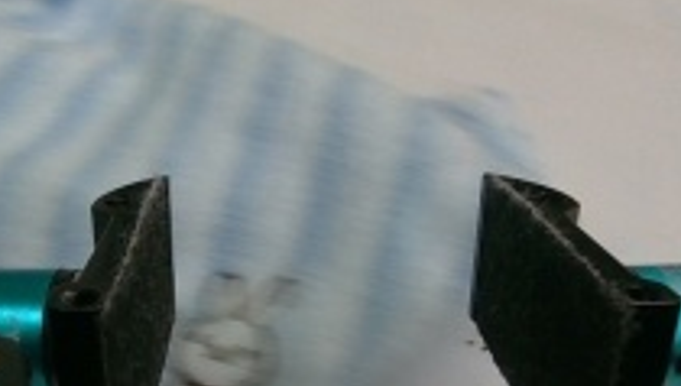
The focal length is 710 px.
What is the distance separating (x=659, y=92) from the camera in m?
0.279

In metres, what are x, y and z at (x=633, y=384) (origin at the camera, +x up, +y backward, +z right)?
(-0.020, -0.076, 0.030)

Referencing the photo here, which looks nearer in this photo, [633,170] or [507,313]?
[507,313]

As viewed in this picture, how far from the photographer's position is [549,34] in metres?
0.301

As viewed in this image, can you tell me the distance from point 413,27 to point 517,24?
4.4 cm

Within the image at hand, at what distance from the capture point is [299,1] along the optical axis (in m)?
0.301

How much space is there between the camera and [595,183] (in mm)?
241

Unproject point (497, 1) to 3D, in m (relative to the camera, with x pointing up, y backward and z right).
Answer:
(0.082, -0.315, 0.066)

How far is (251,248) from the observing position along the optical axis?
0.192 m

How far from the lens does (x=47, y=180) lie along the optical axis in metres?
0.192

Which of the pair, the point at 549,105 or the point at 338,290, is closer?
the point at 338,290

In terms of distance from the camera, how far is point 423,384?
183mm

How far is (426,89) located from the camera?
268 mm

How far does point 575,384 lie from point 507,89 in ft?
0.666

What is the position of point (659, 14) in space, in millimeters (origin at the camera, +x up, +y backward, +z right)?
(75, -317, 133)

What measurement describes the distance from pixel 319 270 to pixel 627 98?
0.150m

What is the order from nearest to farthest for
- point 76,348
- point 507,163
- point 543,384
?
point 76,348 → point 543,384 → point 507,163

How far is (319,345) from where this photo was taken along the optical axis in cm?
17.8

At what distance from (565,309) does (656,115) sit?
20.9cm

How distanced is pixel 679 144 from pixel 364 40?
4.67 inches

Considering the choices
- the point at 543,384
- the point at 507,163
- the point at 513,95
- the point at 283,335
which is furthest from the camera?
the point at 513,95

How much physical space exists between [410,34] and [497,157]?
0.079m

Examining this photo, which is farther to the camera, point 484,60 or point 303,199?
point 484,60
